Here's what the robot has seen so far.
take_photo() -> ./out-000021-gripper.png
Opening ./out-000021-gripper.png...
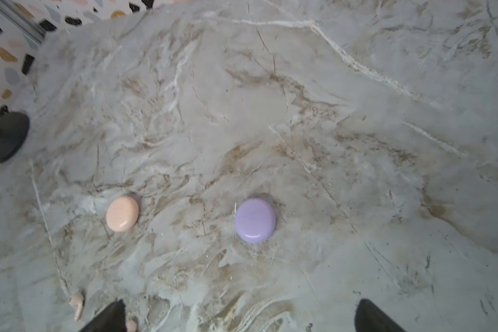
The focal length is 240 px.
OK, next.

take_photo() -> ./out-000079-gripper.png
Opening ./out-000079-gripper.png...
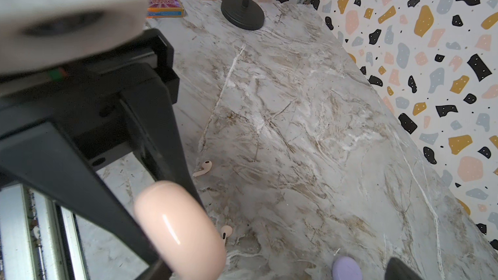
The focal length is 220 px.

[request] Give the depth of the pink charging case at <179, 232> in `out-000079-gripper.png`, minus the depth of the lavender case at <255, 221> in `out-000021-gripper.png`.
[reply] -18.5 centimetres
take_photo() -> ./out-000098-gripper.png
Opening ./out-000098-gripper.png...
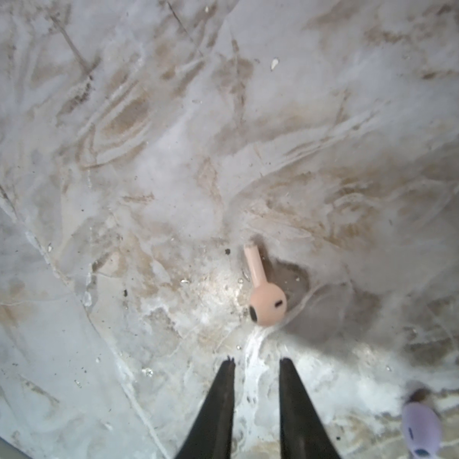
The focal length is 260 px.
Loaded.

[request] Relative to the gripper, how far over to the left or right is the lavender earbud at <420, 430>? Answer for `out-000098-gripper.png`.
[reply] right 6.2 centimetres
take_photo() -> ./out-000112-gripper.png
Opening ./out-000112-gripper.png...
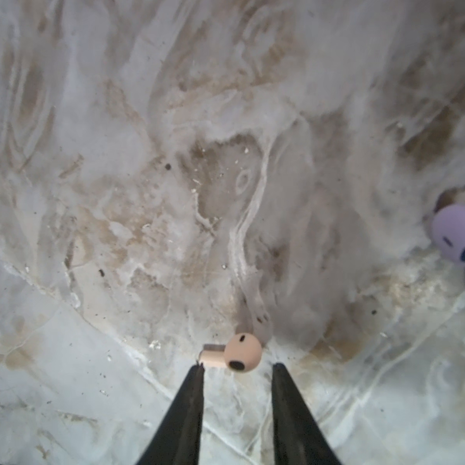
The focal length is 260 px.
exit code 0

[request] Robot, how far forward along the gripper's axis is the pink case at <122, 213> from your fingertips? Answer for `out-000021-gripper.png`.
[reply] 22.0 centimetres
